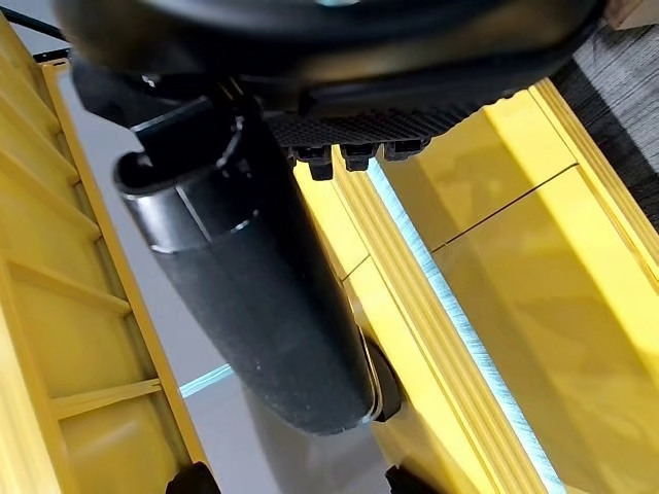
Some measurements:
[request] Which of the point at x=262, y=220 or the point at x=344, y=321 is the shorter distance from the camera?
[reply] the point at x=262, y=220
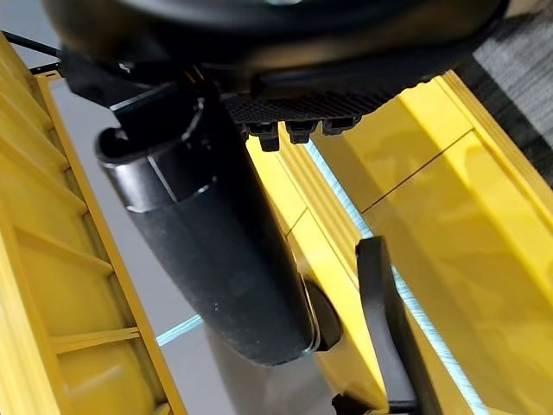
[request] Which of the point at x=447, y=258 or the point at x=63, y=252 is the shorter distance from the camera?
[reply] the point at x=63, y=252
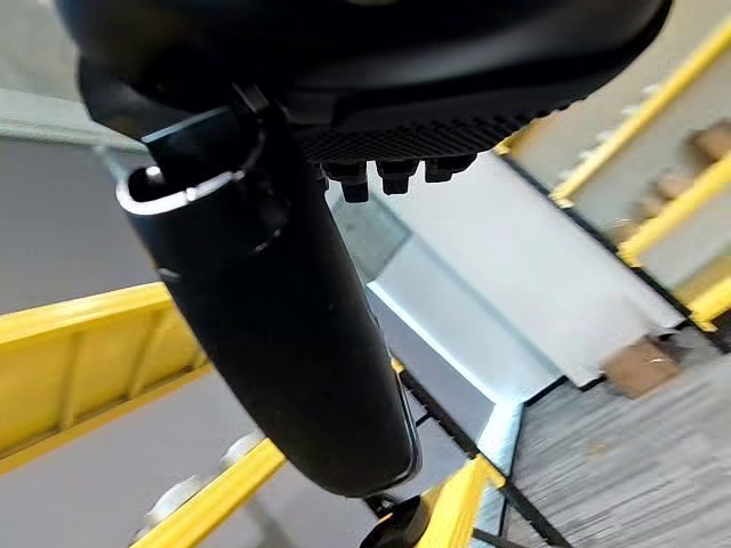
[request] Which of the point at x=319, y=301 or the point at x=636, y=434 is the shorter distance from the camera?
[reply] the point at x=319, y=301
